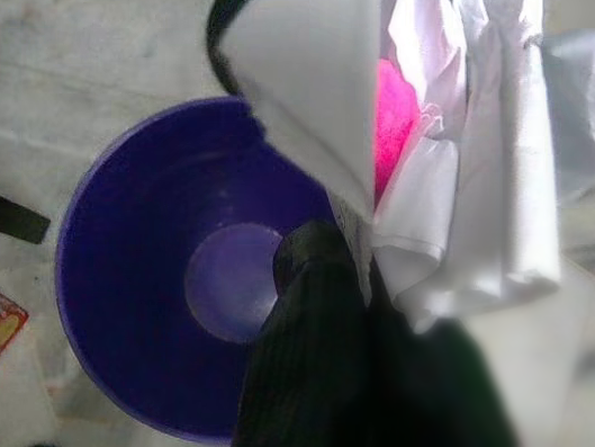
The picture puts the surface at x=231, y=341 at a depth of 0.604 m.
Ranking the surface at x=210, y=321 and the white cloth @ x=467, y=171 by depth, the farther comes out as the surface at x=210, y=321.
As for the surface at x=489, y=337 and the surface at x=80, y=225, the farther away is the surface at x=489, y=337.
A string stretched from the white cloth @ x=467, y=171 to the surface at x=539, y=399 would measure 0.719 m.
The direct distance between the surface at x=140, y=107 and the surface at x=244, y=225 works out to 0.235 m.
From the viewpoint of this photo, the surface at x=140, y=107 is 0.671 m away.
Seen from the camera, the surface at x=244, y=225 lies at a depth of 0.637 m.
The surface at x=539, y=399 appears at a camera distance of 0.650 m.
